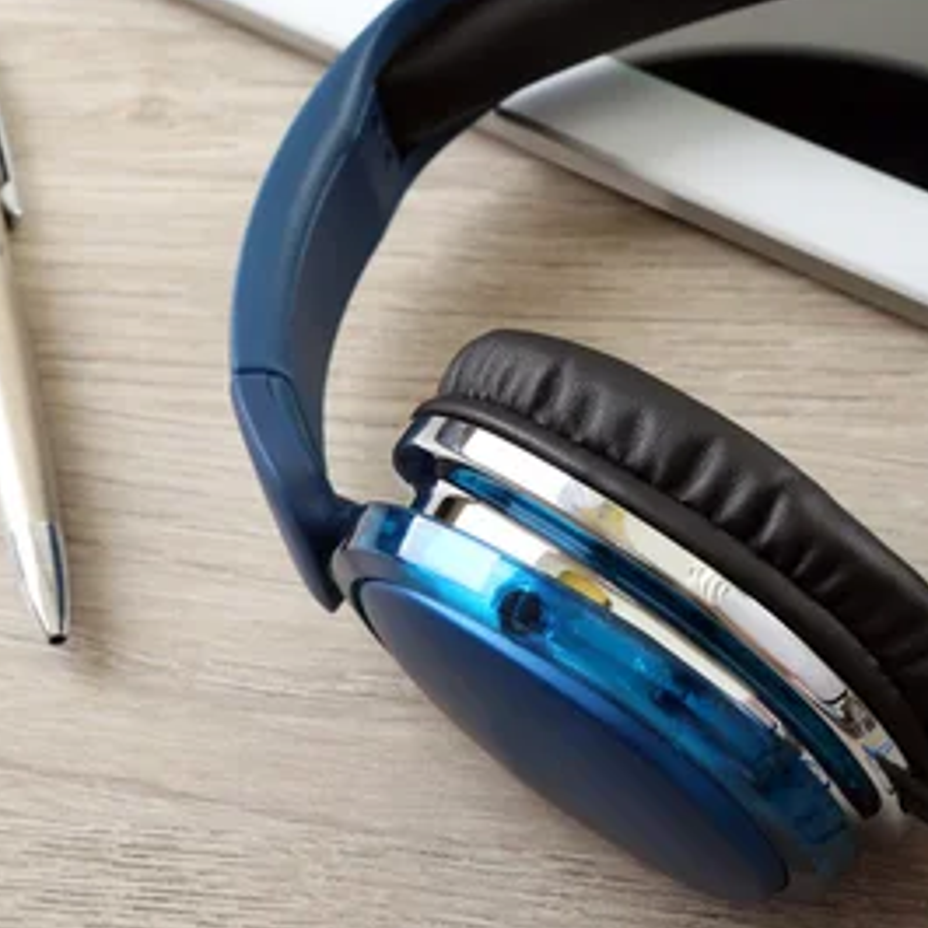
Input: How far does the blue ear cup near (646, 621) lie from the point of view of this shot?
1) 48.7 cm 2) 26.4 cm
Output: 1
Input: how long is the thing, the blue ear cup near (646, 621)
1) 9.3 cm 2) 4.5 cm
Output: 1
